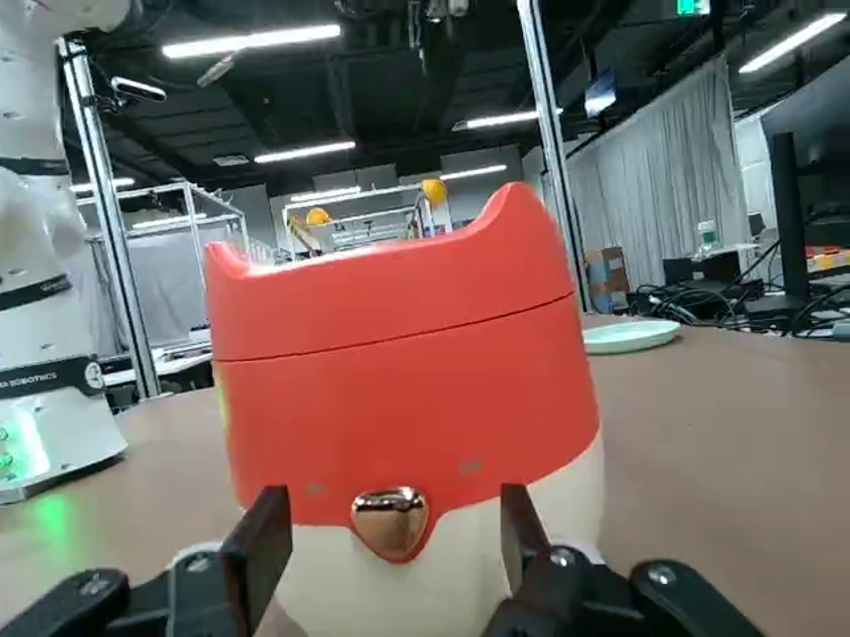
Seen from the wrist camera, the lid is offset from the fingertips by 1mm to the left.
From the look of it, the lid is 170mm from the camera.
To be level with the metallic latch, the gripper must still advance 12mm.
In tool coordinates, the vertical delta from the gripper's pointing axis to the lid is 59mm up.
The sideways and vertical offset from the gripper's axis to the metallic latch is 3mm to the left and 13mm down.
